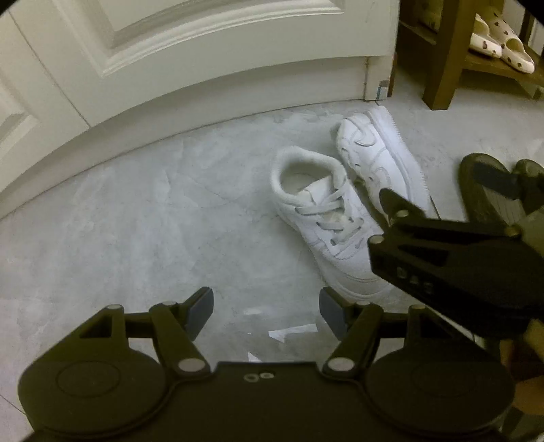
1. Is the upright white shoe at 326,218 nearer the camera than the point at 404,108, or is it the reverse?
upright white shoe at 326,218
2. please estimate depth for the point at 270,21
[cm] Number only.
19
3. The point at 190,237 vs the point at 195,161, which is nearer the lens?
point at 190,237
